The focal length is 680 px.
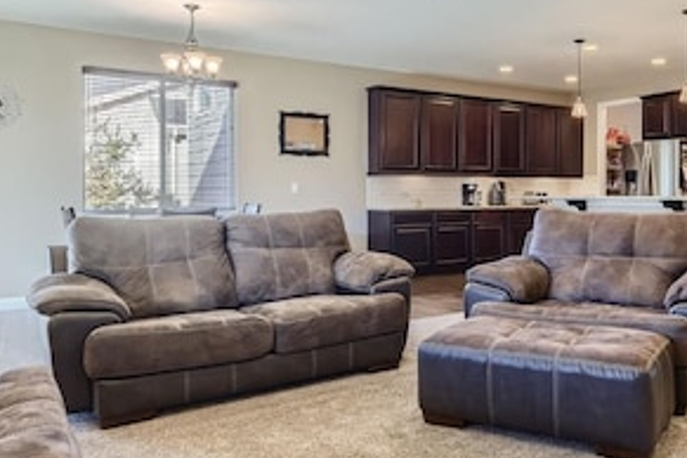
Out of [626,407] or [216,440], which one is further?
[216,440]

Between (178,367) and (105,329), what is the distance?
0.37 m

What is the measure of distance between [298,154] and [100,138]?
2.00 meters

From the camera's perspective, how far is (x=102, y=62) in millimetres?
7150

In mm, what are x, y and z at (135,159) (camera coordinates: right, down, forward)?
(-2013, -723, 7422)

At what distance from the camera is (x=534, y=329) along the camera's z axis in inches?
117

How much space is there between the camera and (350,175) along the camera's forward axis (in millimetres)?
8352

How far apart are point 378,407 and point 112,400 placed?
120 cm

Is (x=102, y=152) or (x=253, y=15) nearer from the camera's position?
(x=253, y=15)

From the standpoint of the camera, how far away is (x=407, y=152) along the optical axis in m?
8.36

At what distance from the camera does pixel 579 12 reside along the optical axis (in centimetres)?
547

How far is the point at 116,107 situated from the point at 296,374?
14.8ft

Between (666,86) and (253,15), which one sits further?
(666,86)

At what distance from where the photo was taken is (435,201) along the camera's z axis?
29.7ft

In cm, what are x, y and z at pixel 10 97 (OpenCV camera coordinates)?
(-290, -120, 681)

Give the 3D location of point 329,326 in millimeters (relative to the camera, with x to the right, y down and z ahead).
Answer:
(-44, 529, 3796)

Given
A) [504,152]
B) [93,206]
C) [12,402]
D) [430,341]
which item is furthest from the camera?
[504,152]

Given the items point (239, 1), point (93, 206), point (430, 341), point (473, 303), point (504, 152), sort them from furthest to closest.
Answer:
point (504, 152) → point (93, 206) → point (239, 1) → point (473, 303) → point (430, 341)

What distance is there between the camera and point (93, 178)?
7.24 m

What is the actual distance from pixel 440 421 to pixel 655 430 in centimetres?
96

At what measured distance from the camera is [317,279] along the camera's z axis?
4.31 m

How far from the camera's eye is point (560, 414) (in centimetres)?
259

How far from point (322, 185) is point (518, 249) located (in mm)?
2879
